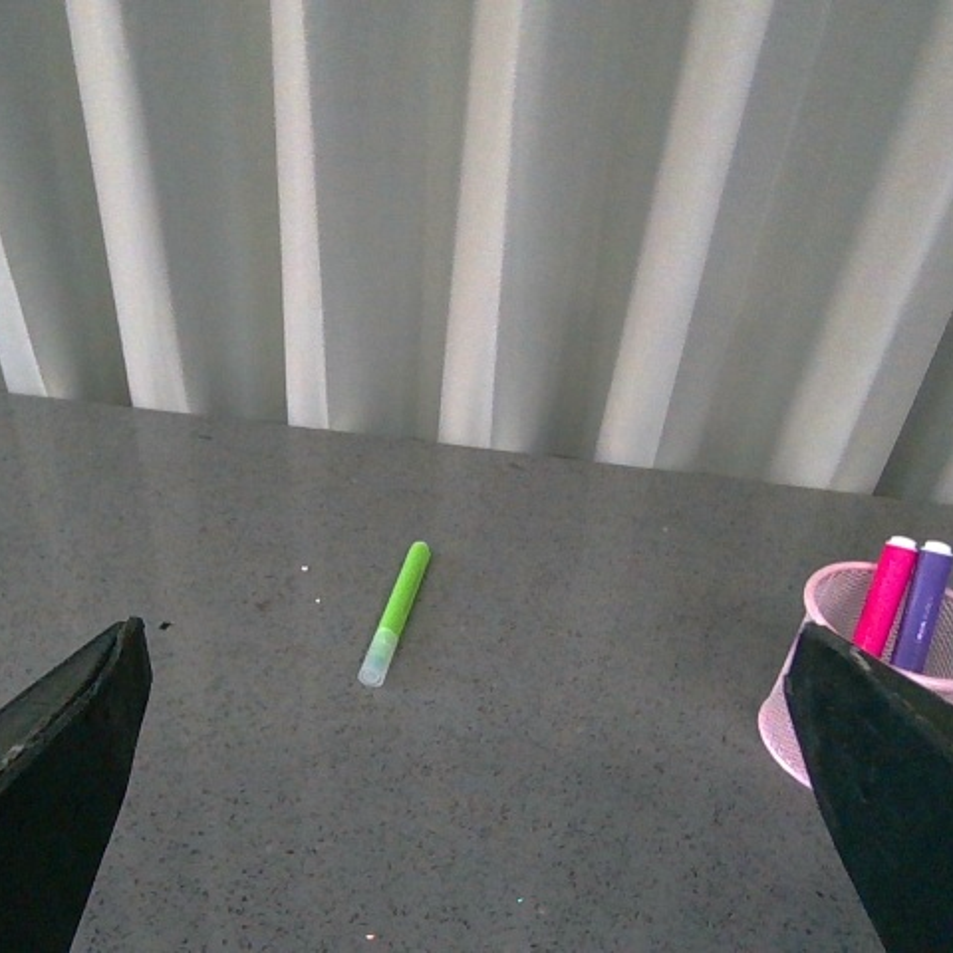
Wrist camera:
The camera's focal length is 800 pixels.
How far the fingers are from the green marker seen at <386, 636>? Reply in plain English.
About 39.5cm straight-line.
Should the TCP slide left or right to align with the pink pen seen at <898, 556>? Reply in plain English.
Right, that's it.
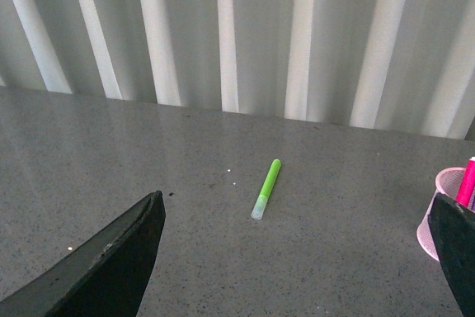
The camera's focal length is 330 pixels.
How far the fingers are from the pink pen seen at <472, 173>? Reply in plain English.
About 36.1cm straight-line.
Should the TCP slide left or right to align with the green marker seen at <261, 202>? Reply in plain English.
Left, that's it.
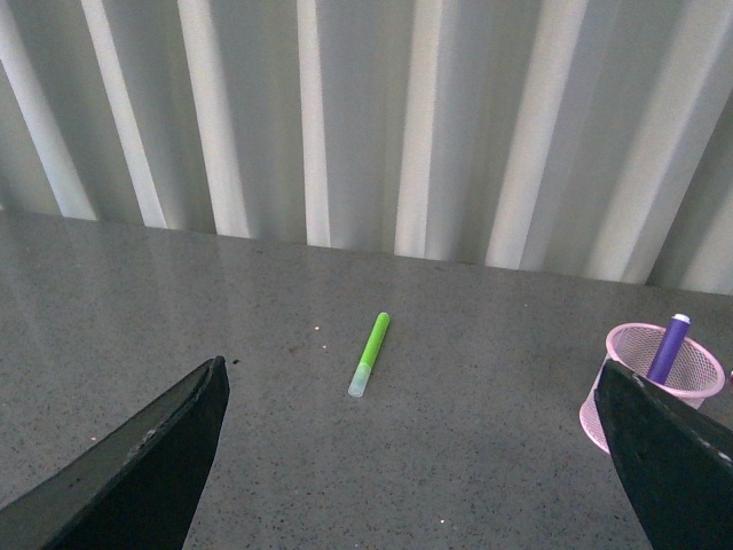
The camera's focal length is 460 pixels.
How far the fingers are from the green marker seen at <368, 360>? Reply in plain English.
About 40.0cm straight-line.
